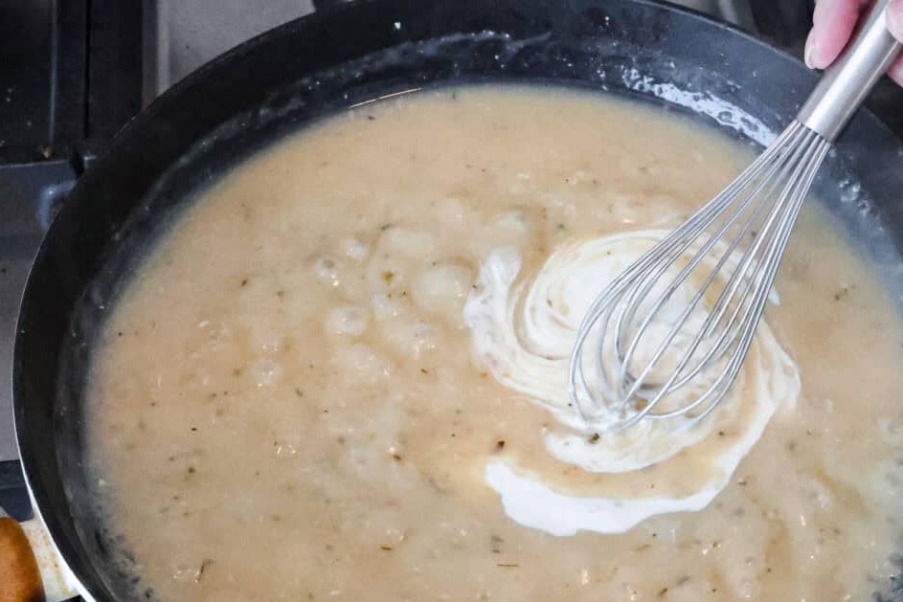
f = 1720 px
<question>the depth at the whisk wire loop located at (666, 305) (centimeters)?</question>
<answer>In this image, the depth of the whisk wire loop located at (666, 305) is roughly 51.0 centimeters.</answer>
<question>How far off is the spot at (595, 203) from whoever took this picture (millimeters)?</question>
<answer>The camera sees the spot at (595, 203) at a depth of 536 millimeters.</answer>
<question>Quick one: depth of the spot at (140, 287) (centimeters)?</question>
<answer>In this image, the depth of the spot at (140, 287) is roughly 51.2 centimeters.</answer>
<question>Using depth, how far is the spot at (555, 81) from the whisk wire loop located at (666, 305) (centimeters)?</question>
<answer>Between the spot at (555, 81) and the whisk wire loop located at (666, 305), the distance is 9.8 centimeters.</answer>
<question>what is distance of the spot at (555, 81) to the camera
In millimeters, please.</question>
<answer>The spot at (555, 81) lies at roughly 563 millimeters from the camera.</answer>
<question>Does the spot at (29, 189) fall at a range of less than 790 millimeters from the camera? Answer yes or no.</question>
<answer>yes</answer>
